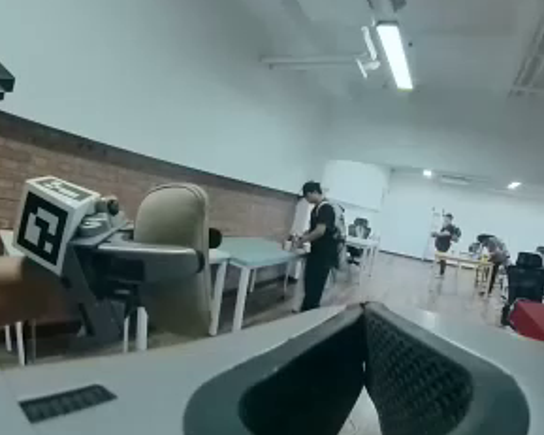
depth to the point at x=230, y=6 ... 2.40 m
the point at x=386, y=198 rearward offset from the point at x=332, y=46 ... 3.95 m
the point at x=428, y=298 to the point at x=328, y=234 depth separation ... 1.32 m
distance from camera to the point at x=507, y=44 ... 1.97 m
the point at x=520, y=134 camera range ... 2.82 m
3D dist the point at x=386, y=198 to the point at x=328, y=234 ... 4.43 m
